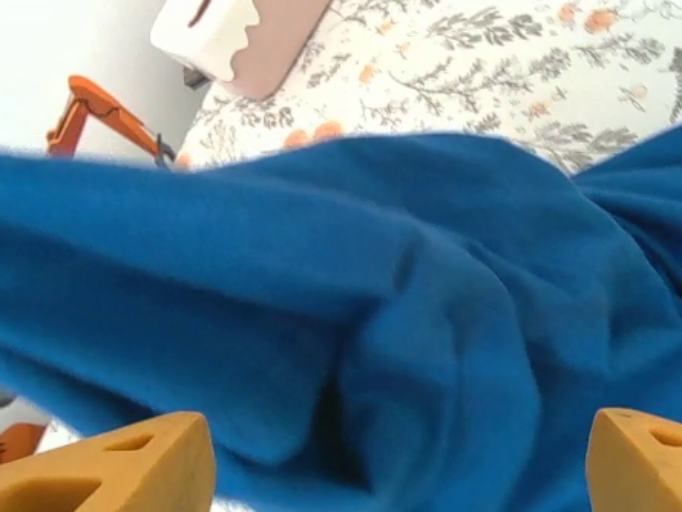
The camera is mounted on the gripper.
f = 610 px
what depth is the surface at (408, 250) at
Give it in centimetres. 14.8 centimetres.
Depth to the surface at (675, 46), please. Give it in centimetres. The depth is 33.0 centimetres.
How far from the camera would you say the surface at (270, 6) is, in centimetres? The camera is 54.4 centimetres from the surface at (270, 6).
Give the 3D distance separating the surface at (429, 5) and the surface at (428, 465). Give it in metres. roughly 0.419 metres
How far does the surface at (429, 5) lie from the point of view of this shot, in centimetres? 48.5 centimetres.
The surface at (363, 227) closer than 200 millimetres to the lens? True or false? true
